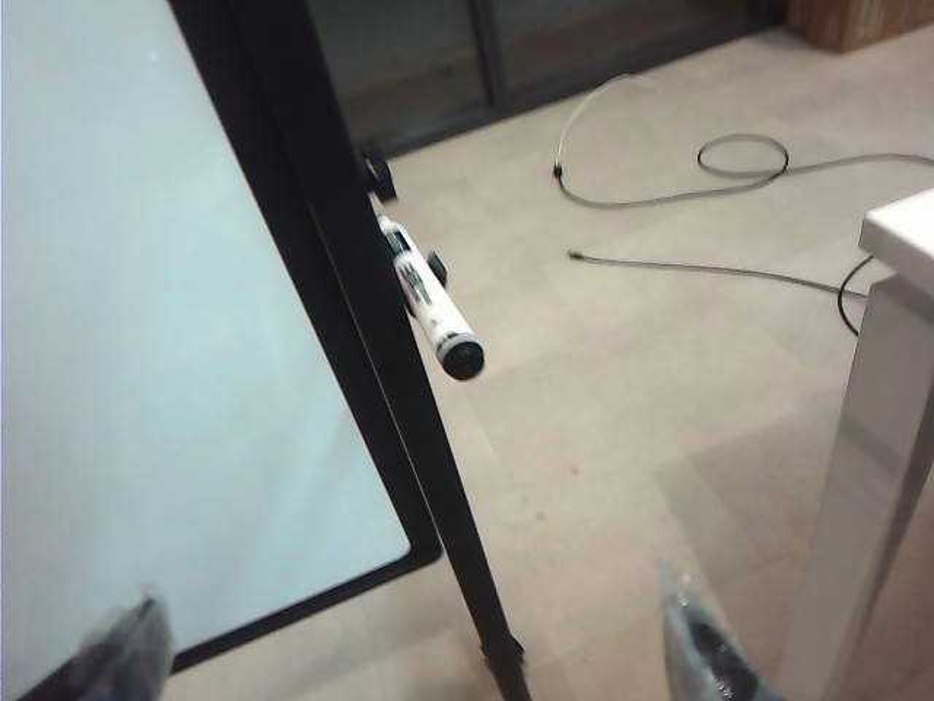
end effector tip to the whiteboard at (190, 463) distance	22.0 cm
